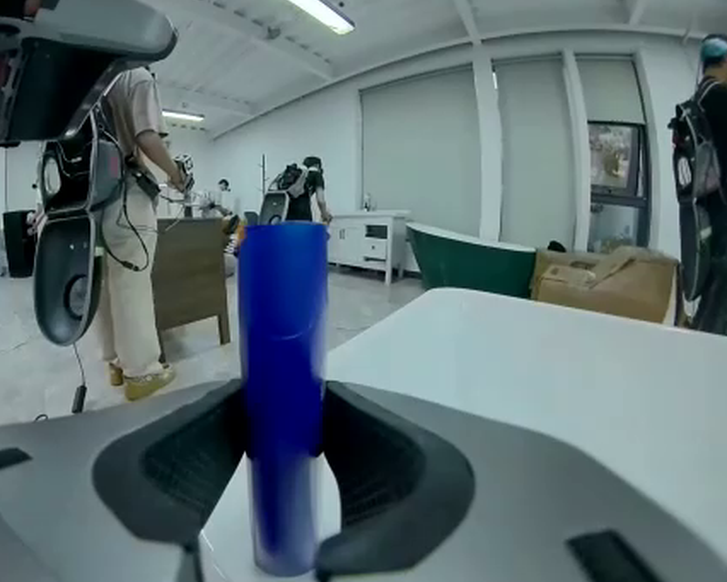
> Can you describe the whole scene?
In the foreground, dark gripper fingers hold an upright blue cylinder near a white tabletop. Behind it, people wearing backpack-like gear stand around a bright white room. A white cabinet, a green tub-like object and brown cardboard are near the windows, some of which have blinds drawn.
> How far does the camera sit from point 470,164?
roughly 2.75 m
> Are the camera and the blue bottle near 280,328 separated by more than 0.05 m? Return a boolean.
true
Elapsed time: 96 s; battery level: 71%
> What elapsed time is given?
96 s
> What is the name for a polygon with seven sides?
A polygon with seven sides is called a heptagon.
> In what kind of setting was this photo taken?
An indoor room with white walls
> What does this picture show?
A gripper holds a blue cylindrical object beside a white tabletop, with several people in the room behind it.
